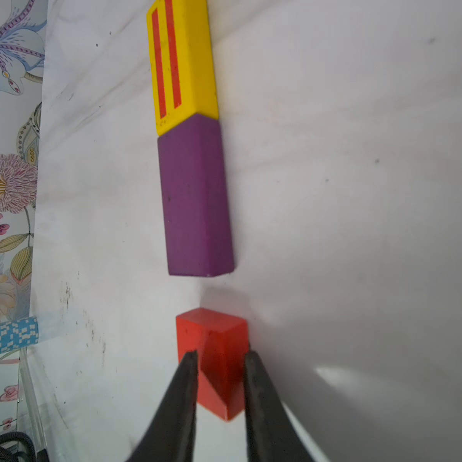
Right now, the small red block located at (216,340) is 11 millimeters from the gripper tips.
